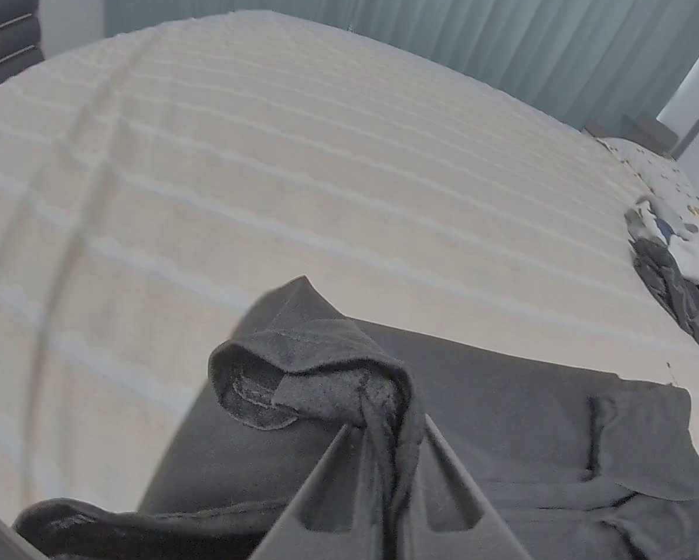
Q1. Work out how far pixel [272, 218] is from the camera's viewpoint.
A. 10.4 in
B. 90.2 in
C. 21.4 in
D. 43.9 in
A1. A.

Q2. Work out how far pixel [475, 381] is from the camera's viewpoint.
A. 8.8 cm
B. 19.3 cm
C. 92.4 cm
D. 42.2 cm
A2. B.

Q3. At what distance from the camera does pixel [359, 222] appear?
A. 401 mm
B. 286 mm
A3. B.

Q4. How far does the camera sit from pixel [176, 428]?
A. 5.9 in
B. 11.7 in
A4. A.

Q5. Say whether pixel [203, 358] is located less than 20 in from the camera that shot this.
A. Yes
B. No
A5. A.

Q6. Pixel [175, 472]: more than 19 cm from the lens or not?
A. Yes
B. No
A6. B.

